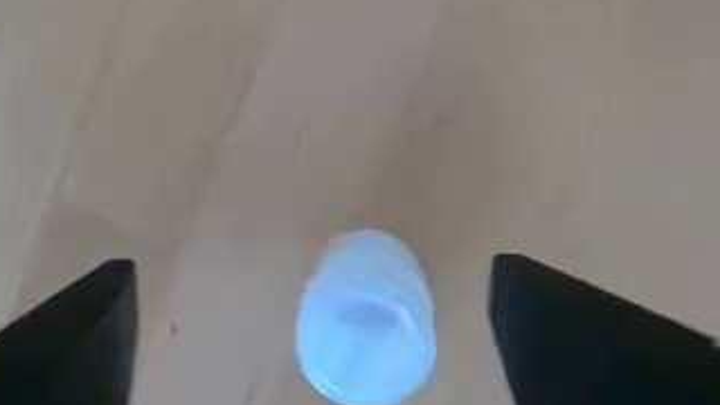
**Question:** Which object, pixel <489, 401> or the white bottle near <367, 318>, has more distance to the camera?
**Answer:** pixel <489, 401>

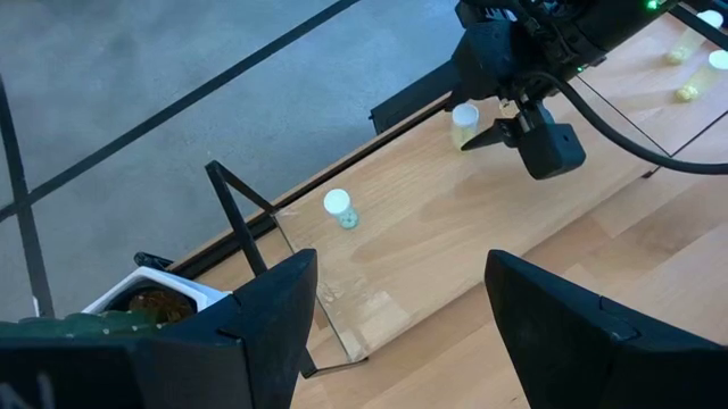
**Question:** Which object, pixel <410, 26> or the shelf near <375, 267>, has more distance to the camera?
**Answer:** pixel <410, 26>

